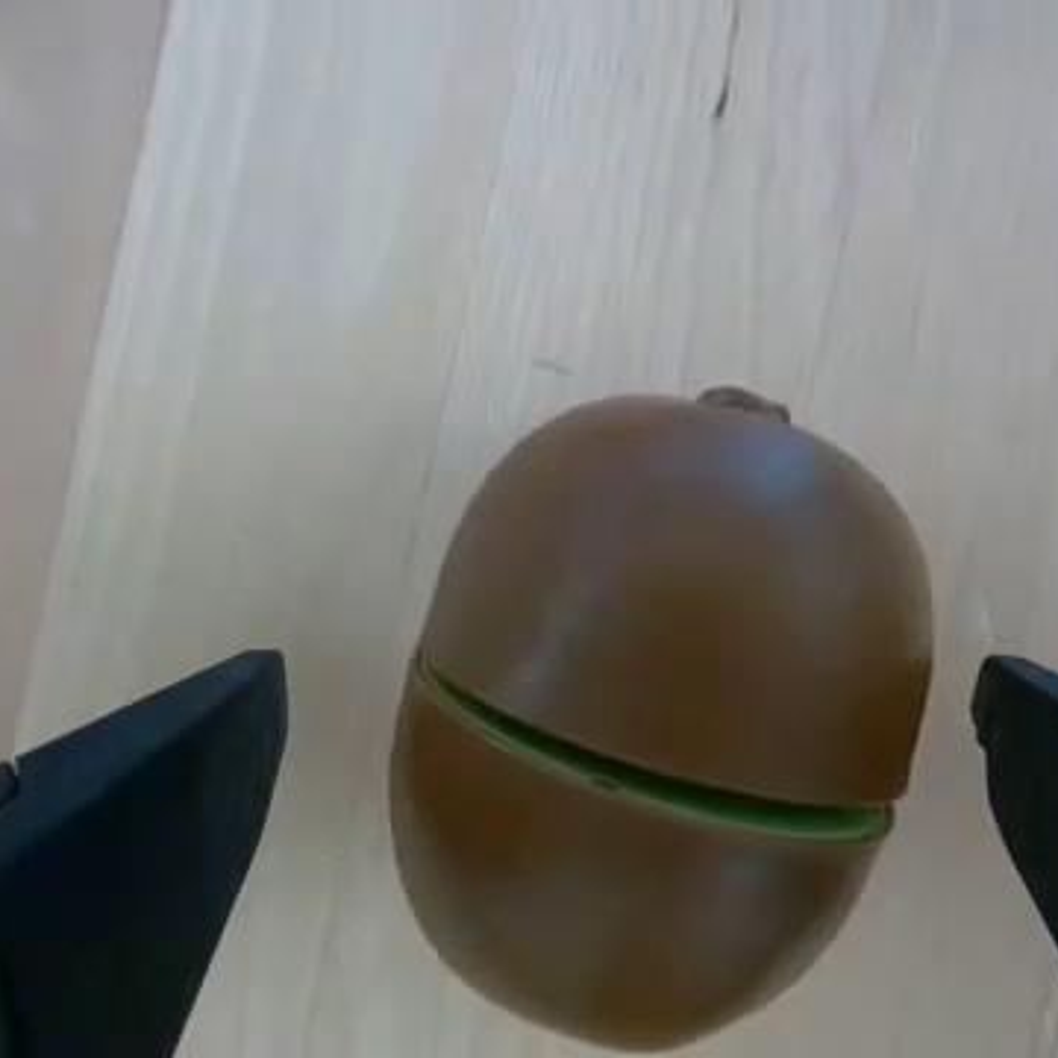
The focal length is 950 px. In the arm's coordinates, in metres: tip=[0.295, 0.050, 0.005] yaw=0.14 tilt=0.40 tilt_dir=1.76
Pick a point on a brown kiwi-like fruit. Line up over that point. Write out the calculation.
Brown kiwi-like fruit: pixel (659, 718)
Where the gripper would land: (628, 704)
Offset right in the image ≈ 0.001 m
Offset up in the image ≈ 0.002 m
Image right, in the arm's axes = (cos(yaw), sin(yaw)) = (cos(0.14), sin(0.14)) = (0.990, 0.140)
Image up, in the arm's axes = (-sin(yaw), cos(yaw)) = (-0.140, 0.990)
Move = offset right × image right + offset up × image up = 0.001 × (0.990, 0.140) + 0.002 × (-0.140, 0.990) = (0.001, 0.002) m
Target = tip + move = (0.295, 0.050) + (0.001, 0.002) = (0.296, 0.052) m
Length of the move = √(0.001² + 0.002²) = 0.002 m
Lined up to begin with (within 0.02 m)? 0.002 < 0.02, so yes
